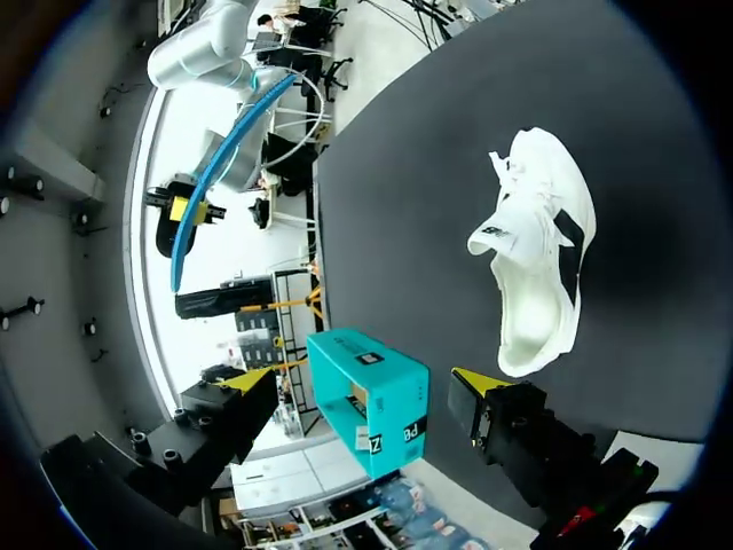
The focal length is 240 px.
(1) What's the depth to the surface at (203, 262)? Answer in feet. No need to be exact.
Solution: Roughly 8 feet
(2) Which one is less deep in the scene, the surface at (314, 306) or the surface at (211, 312)?
Solution: The surface at (211, 312)
(3) How far off is the surface at (321, 241) from whoever took this picture? Answer in feet. No need to be exact.
Solution: Roughly 3 feet
